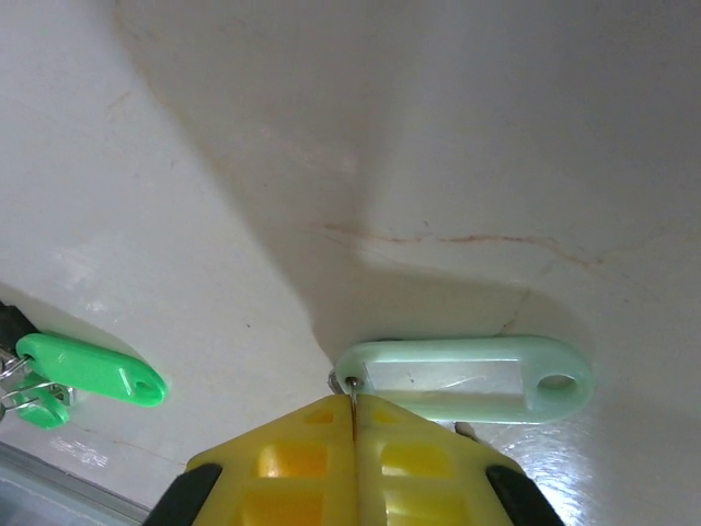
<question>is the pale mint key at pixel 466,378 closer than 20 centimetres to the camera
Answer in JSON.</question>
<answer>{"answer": true}</answer>
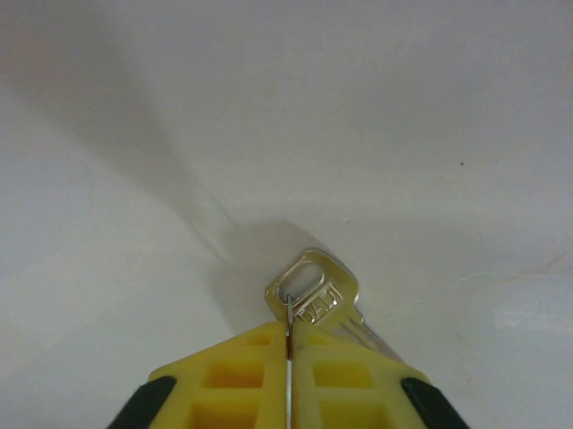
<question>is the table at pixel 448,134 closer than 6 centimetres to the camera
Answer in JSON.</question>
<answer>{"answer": false}</answer>
